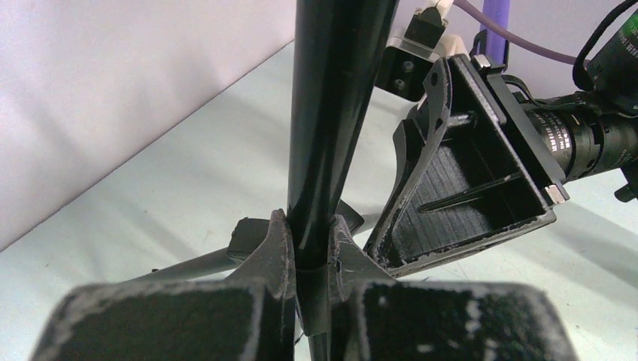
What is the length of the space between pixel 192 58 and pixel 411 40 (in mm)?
376

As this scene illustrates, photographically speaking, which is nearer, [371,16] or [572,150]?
[371,16]

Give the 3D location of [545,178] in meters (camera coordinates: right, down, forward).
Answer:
(0.106, -0.002, 0.151)

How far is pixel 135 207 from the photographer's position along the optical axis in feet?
1.403

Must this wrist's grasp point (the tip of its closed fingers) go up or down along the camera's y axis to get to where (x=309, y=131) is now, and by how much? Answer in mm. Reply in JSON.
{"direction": "up", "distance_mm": 30}

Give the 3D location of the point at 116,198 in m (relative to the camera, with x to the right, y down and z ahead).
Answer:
(-0.274, 0.023, 0.431)

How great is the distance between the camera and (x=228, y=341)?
0.102ft

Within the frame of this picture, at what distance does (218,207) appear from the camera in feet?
1.454

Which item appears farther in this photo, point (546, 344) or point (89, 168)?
point (89, 168)

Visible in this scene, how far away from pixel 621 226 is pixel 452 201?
54.1 cm

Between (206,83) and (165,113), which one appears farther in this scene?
(206,83)

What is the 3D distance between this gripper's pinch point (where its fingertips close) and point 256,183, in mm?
336

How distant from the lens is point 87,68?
36.0 cm

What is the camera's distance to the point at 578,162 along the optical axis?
18.2 cm

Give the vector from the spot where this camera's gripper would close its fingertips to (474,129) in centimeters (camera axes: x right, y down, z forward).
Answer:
(8.1, -4.5, 1.7)

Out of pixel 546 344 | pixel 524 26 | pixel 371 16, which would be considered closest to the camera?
pixel 546 344

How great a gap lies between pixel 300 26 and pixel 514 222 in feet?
0.453

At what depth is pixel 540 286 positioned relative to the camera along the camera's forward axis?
0.431 meters

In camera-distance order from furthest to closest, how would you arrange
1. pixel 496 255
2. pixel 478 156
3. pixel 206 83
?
pixel 206 83, pixel 496 255, pixel 478 156

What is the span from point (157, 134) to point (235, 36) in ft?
0.675

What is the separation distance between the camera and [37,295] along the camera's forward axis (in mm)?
357

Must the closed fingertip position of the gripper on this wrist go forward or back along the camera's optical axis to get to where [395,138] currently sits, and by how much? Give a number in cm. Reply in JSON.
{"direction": "forward", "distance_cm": 9.0}

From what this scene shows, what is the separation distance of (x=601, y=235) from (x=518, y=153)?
1.562 ft

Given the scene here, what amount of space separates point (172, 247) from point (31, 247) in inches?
6.41

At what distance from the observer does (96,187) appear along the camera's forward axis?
43.7 centimetres

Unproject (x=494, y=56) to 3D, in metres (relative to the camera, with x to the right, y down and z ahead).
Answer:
(0.214, -0.154, 0.394)

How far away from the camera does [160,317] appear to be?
33mm
